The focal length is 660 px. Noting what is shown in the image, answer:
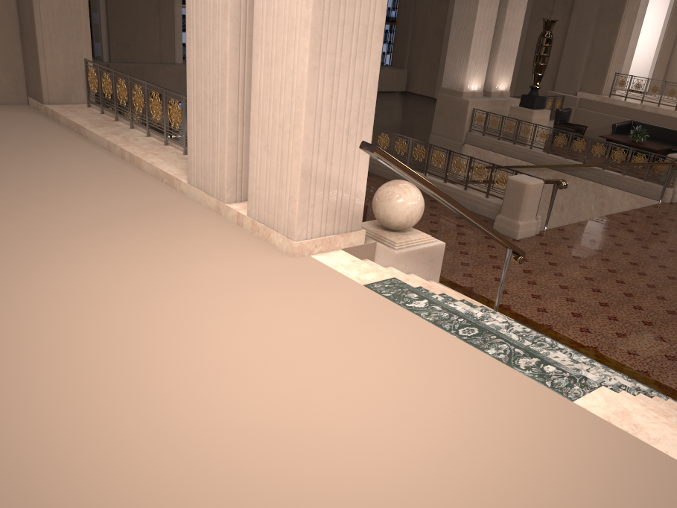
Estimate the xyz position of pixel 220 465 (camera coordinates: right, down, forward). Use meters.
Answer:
(-0.52, 0.93, 2.82)

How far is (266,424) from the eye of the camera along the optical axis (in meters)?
3.14

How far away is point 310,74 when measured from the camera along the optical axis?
4.80 m

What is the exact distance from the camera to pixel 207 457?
286 centimetres

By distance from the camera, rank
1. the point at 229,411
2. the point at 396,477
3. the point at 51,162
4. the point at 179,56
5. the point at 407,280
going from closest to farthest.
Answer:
the point at 396,477 → the point at 229,411 → the point at 407,280 → the point at 51,162 → the point at 179,56

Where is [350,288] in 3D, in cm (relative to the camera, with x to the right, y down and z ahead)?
(9, 25, 477)

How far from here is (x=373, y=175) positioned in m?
12.0

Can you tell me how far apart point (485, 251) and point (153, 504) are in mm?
6857

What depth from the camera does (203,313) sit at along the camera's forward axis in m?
4.19

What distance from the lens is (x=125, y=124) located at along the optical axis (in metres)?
8.62

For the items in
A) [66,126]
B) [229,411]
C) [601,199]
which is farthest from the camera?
[601,199]

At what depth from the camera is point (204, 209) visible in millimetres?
6136

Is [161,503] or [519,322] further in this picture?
[519,322]

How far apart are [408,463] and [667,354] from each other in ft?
15.0

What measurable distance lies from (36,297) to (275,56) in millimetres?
2397

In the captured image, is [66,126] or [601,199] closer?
[66,126]

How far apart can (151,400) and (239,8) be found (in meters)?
3.45

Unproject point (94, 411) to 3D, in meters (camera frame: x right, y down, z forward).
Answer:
(-1.17, 0.75, 3.11)

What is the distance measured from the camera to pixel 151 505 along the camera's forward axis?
8.39 feet

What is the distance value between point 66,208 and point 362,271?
2.68 metres

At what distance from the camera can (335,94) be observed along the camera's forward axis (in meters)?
5.00

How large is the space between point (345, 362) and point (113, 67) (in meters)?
15.0

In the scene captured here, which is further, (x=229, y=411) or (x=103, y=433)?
(x=229, y=411)
